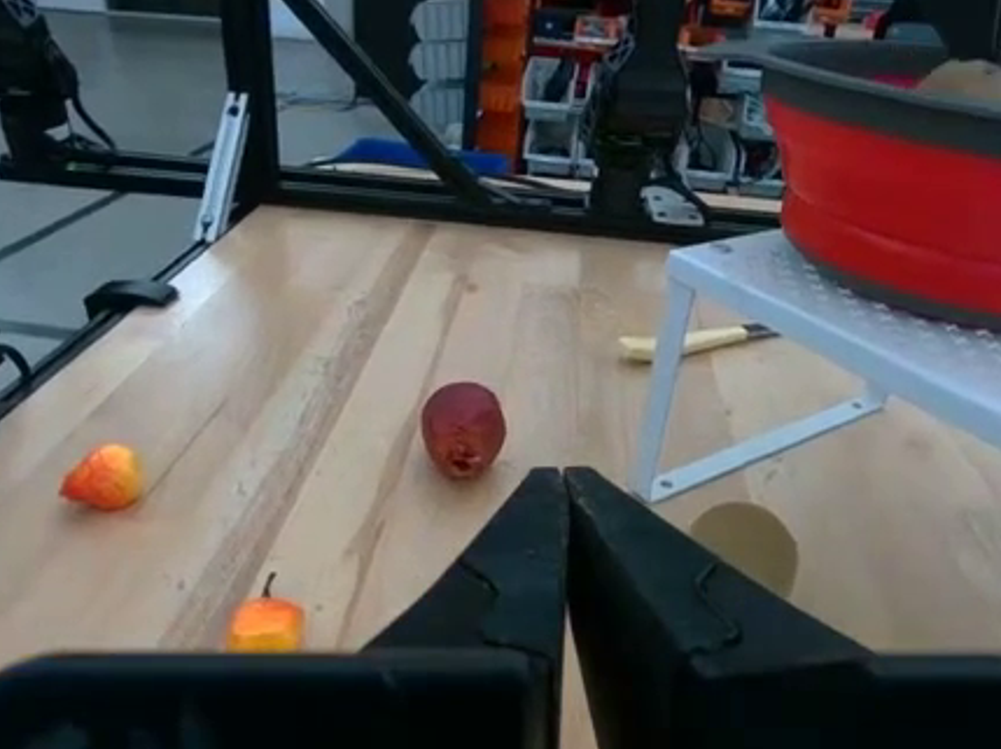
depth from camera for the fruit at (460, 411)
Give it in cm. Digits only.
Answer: 38.9
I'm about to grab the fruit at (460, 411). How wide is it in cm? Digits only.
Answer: 4.4
